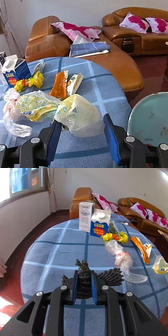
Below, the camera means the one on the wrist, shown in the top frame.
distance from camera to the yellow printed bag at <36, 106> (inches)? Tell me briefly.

6.2 inches.

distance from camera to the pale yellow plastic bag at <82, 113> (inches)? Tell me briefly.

4.0 inches.

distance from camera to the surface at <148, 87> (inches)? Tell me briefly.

47.3 inches.

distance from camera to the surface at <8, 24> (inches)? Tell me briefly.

74.2 inches.

